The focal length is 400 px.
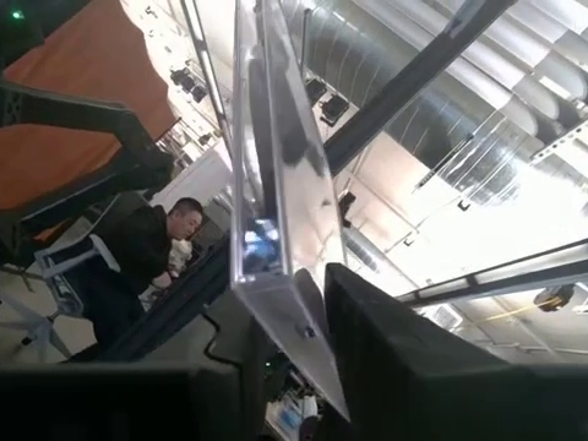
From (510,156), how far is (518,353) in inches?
100.02

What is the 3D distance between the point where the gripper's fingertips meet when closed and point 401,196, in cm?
330.1

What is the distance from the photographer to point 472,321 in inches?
162.42

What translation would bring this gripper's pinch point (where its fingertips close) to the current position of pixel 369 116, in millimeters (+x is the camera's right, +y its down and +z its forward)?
(89, -145, 385)

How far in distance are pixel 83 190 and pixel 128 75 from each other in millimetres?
2014

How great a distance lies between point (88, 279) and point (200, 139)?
1813mm

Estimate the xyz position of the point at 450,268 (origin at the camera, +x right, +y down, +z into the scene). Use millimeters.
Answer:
(1342, 418, 3548)

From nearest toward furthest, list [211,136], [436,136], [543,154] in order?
[543,154], [436,136], [211,136]

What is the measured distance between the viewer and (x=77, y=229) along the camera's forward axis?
6.458ft

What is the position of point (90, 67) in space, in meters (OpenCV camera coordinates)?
(-1.074, -0.804, 2.001)

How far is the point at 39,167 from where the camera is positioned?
196.5 cm

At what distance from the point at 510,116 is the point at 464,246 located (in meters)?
1.436

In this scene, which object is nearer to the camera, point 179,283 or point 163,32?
point 179,283

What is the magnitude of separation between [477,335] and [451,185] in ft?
7.054

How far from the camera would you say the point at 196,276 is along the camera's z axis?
459 millimetres

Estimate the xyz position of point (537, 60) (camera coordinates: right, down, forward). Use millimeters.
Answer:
(962, -636, 1646)

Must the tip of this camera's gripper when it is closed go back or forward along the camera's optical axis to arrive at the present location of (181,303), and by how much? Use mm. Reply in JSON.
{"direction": "forward", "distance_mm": 338}

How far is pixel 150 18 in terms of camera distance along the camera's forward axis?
282.4 cm

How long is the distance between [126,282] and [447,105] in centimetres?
195.4

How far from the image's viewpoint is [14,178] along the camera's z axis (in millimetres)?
1897

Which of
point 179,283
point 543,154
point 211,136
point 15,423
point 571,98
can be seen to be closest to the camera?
point 15,423

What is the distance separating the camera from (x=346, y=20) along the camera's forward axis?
213.4 centimetres

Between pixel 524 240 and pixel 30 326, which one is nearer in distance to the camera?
pixel 30 326

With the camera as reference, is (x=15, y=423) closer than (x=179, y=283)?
Yes

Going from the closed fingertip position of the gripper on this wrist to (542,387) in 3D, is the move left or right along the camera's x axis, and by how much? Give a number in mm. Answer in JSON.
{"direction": "right", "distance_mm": 22}

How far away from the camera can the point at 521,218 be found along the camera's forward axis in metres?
2.544

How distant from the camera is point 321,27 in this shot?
2.278 m
